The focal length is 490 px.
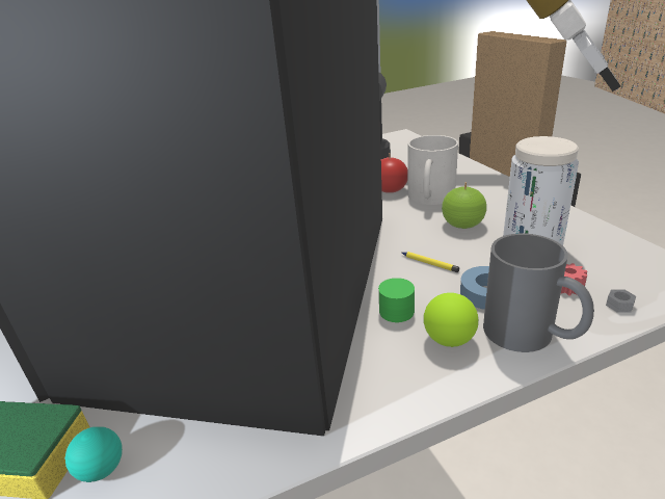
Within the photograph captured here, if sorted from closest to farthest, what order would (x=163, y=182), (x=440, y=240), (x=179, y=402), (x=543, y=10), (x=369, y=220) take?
(x=163, y=182) < (x=179, y=402) < (x=369, y=220) < (x=440, y=240) < (x=543, y=10)

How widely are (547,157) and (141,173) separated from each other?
46.1cm

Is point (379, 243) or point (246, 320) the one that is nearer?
point (246, 320)

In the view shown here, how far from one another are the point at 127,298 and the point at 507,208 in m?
0.486

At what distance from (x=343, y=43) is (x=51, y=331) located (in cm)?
36.6

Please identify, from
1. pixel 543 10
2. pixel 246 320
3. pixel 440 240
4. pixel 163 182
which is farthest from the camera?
pixel 543 10

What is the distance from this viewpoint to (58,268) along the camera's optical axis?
1.296 ft

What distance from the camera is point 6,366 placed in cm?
54.9

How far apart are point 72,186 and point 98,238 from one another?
0.043 m

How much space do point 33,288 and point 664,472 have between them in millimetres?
1638

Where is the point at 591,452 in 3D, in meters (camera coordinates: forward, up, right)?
(1.444, -0.600, 0.766)

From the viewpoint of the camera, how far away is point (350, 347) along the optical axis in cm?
53.3

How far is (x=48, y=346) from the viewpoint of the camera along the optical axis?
45.0cm

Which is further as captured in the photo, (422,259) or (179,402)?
(422,259)

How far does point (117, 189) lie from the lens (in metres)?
0.343

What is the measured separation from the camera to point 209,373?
42.4 cm

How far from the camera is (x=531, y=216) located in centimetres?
62.1

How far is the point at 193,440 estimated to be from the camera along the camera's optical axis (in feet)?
1.452

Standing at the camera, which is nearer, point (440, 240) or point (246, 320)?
point (246, 320)

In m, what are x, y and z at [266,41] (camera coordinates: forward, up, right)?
(0.271, 0.116, -0.037)

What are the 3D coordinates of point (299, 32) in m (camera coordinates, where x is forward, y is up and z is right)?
(0.304, 0.135, -0.020)

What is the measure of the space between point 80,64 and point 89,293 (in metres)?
0.187

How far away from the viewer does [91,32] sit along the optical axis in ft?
0.948
